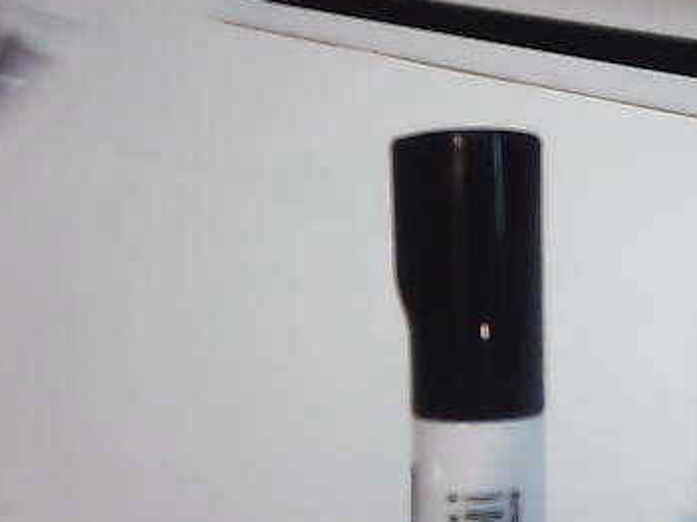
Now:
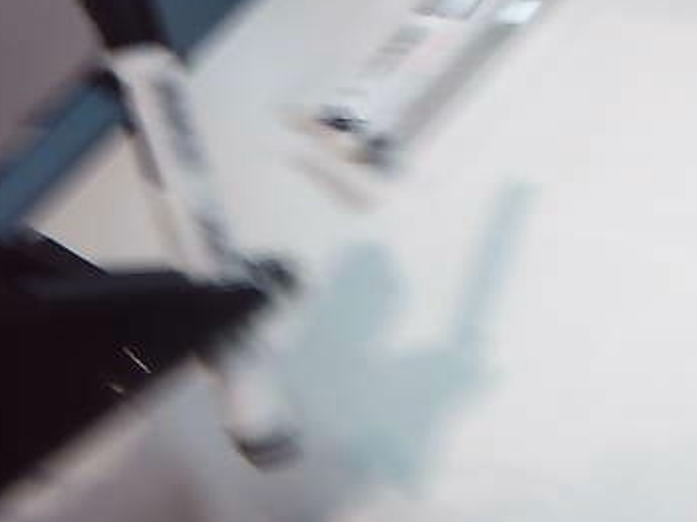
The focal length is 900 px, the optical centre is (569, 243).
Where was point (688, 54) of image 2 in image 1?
[125, 194]
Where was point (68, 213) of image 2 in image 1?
out of view
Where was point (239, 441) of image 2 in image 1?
out of view
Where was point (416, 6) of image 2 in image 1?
out of view
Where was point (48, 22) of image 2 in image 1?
out of view
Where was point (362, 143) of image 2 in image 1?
out of view
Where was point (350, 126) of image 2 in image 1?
out of view
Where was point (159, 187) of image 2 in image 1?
out of view
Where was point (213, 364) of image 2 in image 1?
out of view
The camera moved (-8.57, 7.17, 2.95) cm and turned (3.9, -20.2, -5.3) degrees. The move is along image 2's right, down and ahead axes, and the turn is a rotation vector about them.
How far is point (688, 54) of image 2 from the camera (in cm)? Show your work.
In image 1: (125, 194)
Lens distortion: small
Corrected for the turn = (125, 194) rotated by (-3.9, 20.2, 5.3) degrees = (477, 235)
Parallax in x = 477 - 688 = -211 px
Pixels from centre = 477 - 569 = -92 px
Depth = (focal length * move right - pixels from centre * move ahead) / parallax = (900 * (-8.57) - (-92) * 2.95) / (-211) = (-7713 - (-271.4)) / (-211) = -7441.6 / (-211) = 35.3 cm
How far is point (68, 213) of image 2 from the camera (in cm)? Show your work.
In image 1: out of view, so can't triangulate
Depth: about 67.8 cm
